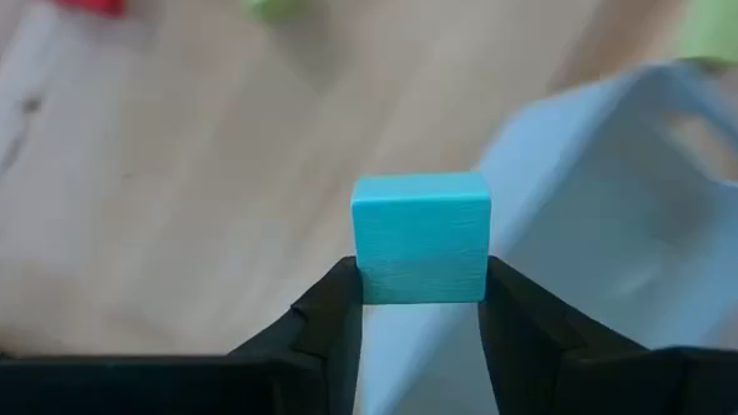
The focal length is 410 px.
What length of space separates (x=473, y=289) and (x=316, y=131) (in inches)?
5.16

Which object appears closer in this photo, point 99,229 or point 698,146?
point 99,229

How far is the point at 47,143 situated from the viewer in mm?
184

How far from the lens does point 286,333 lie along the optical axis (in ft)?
0.216

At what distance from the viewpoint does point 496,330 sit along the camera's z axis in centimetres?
8.4

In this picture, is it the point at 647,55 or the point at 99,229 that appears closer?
the point at 99,229

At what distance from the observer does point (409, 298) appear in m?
0.093

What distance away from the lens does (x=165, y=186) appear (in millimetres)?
194

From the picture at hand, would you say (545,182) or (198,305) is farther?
(198,305)

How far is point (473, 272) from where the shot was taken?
9.0 centimetres

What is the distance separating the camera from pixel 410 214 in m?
0.087

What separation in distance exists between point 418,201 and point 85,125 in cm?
17.3

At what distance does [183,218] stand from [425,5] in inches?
6.17

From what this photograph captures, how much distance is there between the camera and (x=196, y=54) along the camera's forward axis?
185 mm

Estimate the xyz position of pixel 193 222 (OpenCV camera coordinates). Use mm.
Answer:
(-85, 7, 199)

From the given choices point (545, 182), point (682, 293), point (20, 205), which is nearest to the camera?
point (545, 182)

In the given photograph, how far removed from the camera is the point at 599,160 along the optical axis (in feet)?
0.731

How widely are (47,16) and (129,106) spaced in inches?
1.80

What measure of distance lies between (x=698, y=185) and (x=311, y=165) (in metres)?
0.199

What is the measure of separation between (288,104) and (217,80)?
1.31 inches

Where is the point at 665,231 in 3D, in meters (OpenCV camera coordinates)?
(0.176, 0.014, 0.232)

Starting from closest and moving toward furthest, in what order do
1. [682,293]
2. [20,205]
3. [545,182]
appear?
[545,182] → [20,205] → [682,293]

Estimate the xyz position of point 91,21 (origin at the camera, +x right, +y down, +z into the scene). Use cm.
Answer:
(-11.9, -8.0, 17.7)
